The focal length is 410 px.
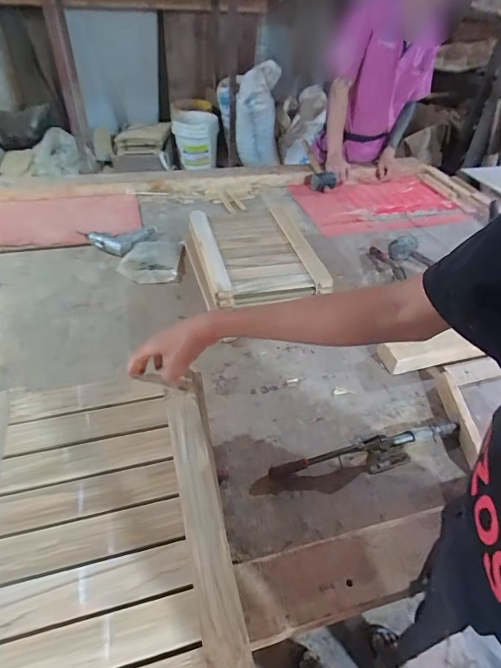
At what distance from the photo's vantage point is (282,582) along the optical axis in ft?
1.884

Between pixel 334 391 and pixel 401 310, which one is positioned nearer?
pixel 401 310

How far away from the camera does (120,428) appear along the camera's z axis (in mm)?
573

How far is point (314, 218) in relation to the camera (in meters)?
1.577

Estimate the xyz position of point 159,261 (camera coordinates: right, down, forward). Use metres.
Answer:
(-0.275, -0.220, 1.231)

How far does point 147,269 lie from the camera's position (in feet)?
3.972

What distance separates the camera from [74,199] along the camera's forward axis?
1.523 metres

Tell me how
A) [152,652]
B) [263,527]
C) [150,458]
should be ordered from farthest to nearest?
1. [263,527]
2. [150,458]
3. [152,652]

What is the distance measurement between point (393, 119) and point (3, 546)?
1.947 m

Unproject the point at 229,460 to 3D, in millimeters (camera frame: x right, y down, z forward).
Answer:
(-40, 237, 766)

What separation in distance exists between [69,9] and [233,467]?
2586 mm

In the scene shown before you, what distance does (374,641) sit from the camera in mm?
1164

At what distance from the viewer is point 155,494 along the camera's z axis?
1.670 ft

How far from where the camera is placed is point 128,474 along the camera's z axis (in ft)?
1.726

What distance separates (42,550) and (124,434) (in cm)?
16.1

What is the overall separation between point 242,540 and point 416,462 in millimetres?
361

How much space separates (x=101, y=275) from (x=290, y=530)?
0.875 meters

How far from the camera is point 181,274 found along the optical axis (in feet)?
3.963

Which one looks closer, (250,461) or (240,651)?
(240,651)

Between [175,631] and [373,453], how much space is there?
1.611 ft

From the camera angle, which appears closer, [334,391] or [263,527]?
[263,527]

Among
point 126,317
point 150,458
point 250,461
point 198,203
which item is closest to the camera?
point 150,458

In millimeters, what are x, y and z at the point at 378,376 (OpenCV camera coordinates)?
(297, 98, 946)
